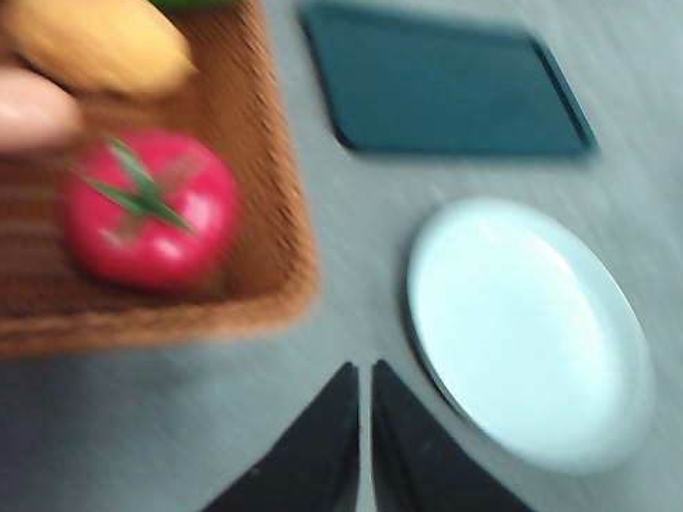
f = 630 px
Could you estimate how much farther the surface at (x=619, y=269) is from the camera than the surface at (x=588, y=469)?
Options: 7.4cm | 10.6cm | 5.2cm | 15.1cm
10.6cm
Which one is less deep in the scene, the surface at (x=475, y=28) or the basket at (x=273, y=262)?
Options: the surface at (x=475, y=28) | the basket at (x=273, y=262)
the basket at (x=273, y=262)
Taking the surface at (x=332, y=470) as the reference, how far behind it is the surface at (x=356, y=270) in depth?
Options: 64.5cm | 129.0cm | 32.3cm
32.3cm
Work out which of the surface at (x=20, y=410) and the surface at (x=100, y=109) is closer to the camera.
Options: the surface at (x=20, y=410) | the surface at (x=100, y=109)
the surface at (x=20, y=410)
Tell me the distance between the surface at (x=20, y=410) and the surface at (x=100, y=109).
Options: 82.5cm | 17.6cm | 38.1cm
17.6cm
